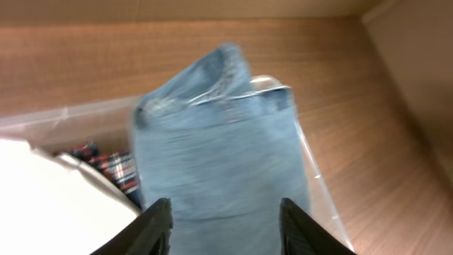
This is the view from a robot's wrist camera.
the plaid near (114,166) forward distance from tips along the tool axis: 12 centimetres
the plaid near (114,166) lateral side relative to the gripper: left
